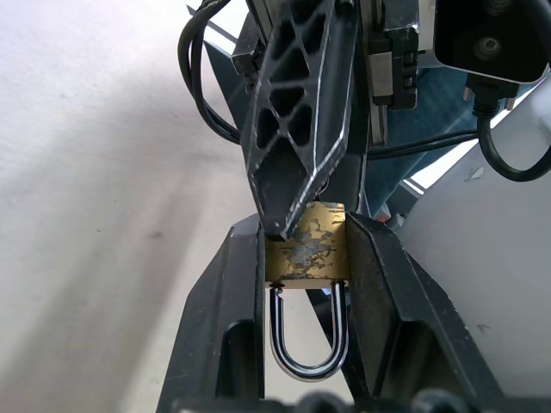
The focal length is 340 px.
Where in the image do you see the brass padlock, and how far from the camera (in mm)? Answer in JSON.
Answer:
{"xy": [305, 250], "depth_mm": 91}

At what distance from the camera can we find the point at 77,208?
0.169 metres

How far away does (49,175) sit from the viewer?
17.0 centimetres

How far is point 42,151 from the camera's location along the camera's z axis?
0.577ft

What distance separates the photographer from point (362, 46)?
102 millimetres

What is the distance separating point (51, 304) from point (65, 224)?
0.041 m

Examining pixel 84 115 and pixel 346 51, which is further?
pixel 84 115

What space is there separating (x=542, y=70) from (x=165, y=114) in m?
0.238

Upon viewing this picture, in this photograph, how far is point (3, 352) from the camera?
11.8 centimetres

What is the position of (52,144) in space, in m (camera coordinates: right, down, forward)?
(-0.121, -0.034, 0.182)

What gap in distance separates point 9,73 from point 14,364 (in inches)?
6.41

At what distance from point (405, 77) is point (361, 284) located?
75 mm

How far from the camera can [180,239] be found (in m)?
0.201

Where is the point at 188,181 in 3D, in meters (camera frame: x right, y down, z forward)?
(-0.061, -0.019, 0.238)

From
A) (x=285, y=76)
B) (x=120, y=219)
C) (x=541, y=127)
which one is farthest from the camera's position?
(x=541, y=127)

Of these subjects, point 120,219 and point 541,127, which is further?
point 541,127

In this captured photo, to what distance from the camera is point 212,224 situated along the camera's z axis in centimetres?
22.7

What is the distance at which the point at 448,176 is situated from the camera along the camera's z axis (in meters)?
0.252
